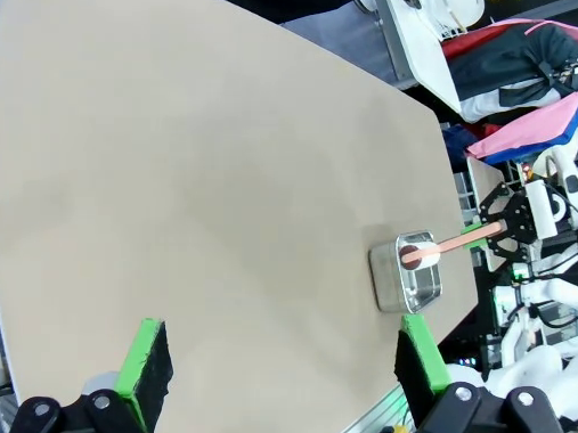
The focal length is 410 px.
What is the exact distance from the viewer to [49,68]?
11.69 inches

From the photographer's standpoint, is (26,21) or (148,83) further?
(148,83)

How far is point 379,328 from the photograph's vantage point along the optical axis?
0.628 meters

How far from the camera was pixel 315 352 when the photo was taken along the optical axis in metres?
0.494

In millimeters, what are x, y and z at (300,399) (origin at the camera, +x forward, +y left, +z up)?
(454, -14, -214)

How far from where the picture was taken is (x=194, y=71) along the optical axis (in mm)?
435

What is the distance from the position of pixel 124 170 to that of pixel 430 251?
467mm

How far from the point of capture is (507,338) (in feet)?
6.560

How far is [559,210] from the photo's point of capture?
0.479 meters

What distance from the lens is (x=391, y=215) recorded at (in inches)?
29.66

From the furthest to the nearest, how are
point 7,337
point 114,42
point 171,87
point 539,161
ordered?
point 539,161
point 171,87
point 114,42
point 7,337

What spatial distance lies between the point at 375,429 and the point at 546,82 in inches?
67.81

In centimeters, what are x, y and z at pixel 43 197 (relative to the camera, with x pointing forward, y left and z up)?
(27.9, 18.7, 1.4)

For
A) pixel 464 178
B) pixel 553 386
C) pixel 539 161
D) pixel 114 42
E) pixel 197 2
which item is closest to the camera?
pixel 114 42

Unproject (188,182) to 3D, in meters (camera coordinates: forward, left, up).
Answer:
(0.397, 0.098, 0.033)

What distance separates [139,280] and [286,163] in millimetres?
266

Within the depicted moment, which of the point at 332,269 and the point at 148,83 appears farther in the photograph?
the point at 332,269

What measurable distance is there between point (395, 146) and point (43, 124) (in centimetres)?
70.6

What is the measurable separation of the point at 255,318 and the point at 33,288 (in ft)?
0.767

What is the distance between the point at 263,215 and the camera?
475 mm

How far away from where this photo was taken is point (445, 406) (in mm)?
92

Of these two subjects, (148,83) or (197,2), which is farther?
(197,2)

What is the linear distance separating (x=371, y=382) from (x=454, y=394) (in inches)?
20.90
